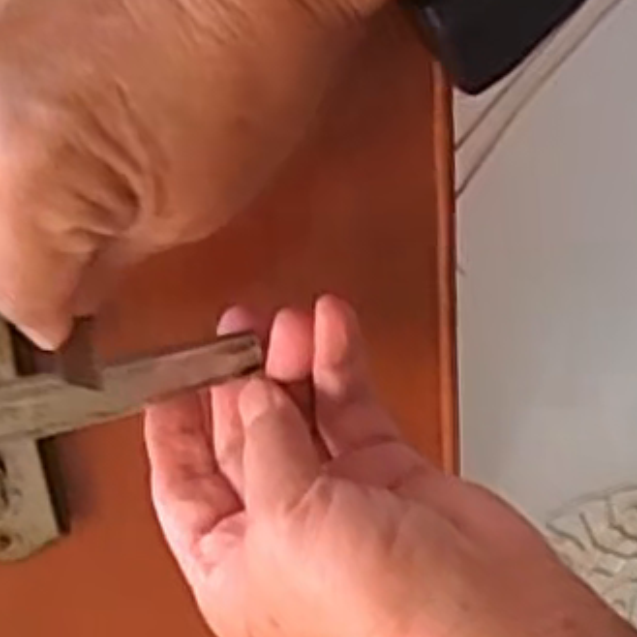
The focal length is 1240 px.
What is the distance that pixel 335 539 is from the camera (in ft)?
0.996

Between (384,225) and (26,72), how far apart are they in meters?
0.173

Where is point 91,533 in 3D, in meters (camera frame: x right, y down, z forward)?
(-0.085, 0.080, 0.459)

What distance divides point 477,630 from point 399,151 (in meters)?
0.173

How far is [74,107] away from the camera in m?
0.269

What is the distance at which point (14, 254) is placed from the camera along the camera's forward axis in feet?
0.941

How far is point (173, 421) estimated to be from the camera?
381 mm

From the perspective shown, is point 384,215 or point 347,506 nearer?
point 347,506

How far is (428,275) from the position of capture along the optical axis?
435 mm

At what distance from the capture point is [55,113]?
269 millimetres

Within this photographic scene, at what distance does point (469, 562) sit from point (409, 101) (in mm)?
159

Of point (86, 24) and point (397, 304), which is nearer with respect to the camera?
point (86, 24)

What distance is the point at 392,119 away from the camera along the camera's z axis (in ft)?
1.308

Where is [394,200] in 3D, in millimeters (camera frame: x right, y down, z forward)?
(25, -39, 417)

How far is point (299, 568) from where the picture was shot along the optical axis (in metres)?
0.307

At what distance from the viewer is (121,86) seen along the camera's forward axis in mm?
273

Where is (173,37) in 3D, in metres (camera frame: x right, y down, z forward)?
(-0.032, -0.061, 0.275)

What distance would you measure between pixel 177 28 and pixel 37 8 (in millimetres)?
35

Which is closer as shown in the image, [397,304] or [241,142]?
[241,142]

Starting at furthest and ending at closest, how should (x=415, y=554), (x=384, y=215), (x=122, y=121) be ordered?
(x=384, y=215), (x=415, y=554), (x=122, y=121)

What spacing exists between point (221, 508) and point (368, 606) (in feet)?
0.259

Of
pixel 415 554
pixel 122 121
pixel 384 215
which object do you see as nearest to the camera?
pixel 122 121

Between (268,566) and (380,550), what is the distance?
1.29 inches
